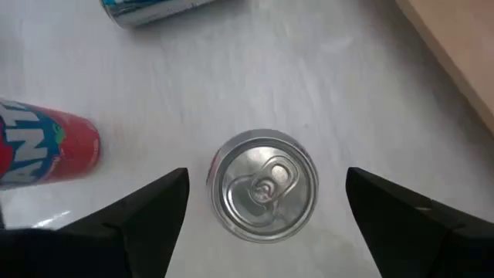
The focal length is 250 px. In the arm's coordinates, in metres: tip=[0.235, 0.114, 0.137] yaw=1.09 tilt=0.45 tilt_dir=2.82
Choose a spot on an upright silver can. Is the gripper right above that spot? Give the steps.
Upright silver can: pixel (263, 188)
Spot straight below the gripper: (268, 177)
Offset right in the picture: about -0.003 m
Offset up in the picture: about -0.006 m
Picture right, in the arm's axes = (cos(yaw), sin(yaw)) = (cos(1.09), sin(1.09)) = (0.462, 0.887)
Picture up, in the arm's axes = (-sin(yaw), cos(yaw)) = (-0.887, 0.462)
Move = offset right * picture right + offset up * picture up = -0.003 * (0.462, 0.887) + (-0.006) * (-0.887, 0.462) = (0.004, -0.005) m
Target = tip + move = (0.235, 0.114) + (0.004, -0.005) = (0.239, 0.109) m
Distance to move = sqrt(0.004^2 + (-0.005)^2) = 0.006 m
Lined up (within 0.02 m)? 0.006 < 0.02, so yes
